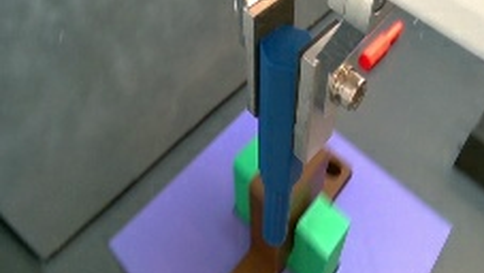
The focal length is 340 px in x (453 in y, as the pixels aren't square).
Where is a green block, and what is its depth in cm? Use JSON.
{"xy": [320, 233], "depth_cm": 25.1}
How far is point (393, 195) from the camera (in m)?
0.335
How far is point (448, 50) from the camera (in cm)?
53.8
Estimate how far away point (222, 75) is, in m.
0.462
